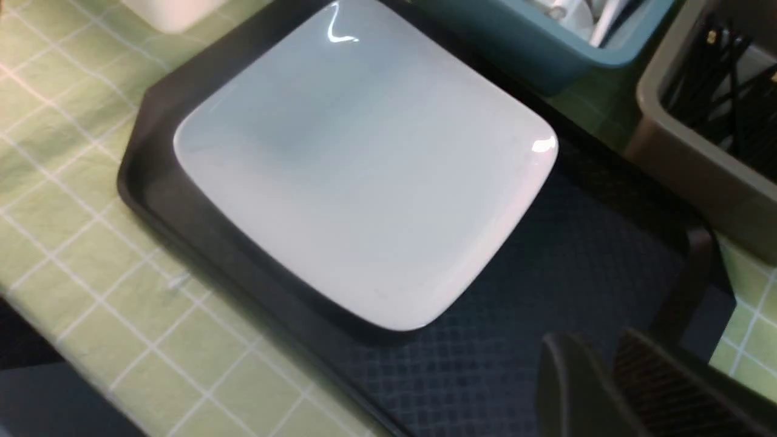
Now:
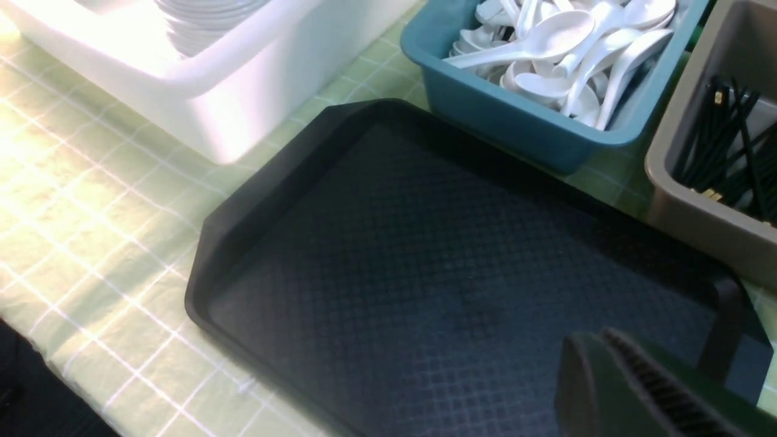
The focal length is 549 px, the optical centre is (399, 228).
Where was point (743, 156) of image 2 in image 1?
[728, 101]
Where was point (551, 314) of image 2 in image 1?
[516, 240]
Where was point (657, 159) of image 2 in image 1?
[650, 87]
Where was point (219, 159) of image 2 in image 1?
[162, 26]
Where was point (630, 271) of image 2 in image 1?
[601, 204]
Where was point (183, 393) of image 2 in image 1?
[104, 283]
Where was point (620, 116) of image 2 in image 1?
[615, 38]
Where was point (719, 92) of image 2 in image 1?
[712, 31]
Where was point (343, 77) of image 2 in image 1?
out of view
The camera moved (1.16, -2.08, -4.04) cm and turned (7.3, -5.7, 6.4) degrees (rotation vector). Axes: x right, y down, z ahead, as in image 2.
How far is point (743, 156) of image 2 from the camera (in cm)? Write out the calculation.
In image 1: (728, 101)
Lens distortion: small
Without the rotation = (728, 101) rotated by (-7.3, 5.7, -6.4) degrees = (784, 127)
Parallax in x = 784 - 743 = 41 px
Pixels from centre = 784 - 399 = 385 px
Depth = (focal length × move right - pixels from centre × move ahead) / parallax = (549 × 1.16 - 385 × (-4.04)) / 41 = (636.84 - (-1555.4)) / 41 = 2192.24 / 41 = 53.5 cm
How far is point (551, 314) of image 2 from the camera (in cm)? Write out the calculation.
In image 1: (516, 240)
Lens distortion: small
Without the rotation = (516, 240) rotated by (-7.3, 5.7, -6.4) degrees = (581, 295)
Parallax in x = 581 - 551 = 30 px
Pixels from centre = 581 - 399 = 182 px
Depth = (focal length × move right - pixels from centre × move ahead) / parallax = (549 × 1.16 - 182 × (-4.04)) / 30 = (636.84 - (-735.28)) / 30 = 1372.12 / 30 = 45.7 cm
